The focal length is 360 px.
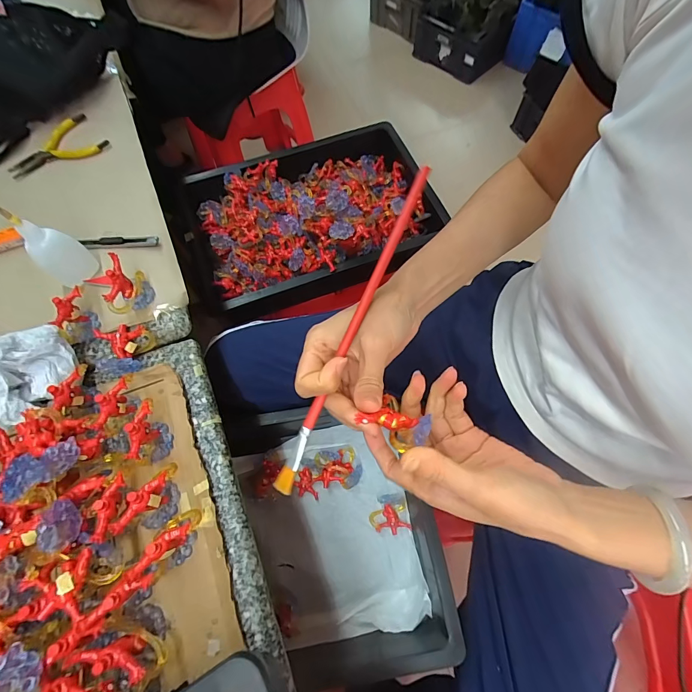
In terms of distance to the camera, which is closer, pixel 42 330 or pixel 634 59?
pixel 634 59

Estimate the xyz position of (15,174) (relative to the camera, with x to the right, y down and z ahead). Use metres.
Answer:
(-0.449, -0.234, 0.489)

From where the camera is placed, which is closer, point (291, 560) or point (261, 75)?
point (291, 560)

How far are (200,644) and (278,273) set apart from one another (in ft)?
1.57

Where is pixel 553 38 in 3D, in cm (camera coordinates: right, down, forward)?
(91.0, -134.8, 157.5)

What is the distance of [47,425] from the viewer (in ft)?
0.95

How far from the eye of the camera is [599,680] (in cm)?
38.2

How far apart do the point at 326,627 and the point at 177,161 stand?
1.51 meters

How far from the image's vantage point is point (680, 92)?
171 mm

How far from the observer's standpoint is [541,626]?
1.364 feet

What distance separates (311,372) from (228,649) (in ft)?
0.71

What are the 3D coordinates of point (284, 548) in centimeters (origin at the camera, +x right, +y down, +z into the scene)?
(-8.8, 29.1, 51.6)

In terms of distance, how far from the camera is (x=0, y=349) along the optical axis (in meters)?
0.30

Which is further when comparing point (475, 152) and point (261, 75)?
point (475, 152)

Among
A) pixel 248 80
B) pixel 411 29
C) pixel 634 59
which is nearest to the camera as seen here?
pixel 634 59

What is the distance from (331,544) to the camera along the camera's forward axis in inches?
20.55

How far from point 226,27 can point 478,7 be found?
137.0 centimetres

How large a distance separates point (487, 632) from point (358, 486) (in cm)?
22.9

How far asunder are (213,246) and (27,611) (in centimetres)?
55.8

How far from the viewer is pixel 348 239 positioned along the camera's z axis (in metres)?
0.57

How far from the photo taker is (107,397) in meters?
0.31

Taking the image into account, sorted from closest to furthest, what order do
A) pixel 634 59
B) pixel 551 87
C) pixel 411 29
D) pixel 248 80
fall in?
1. pixel 634 59
2. pixel 248 80
3. pixel 551 87
4. pixel 411 29

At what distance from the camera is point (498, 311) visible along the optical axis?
42.4 centimetres
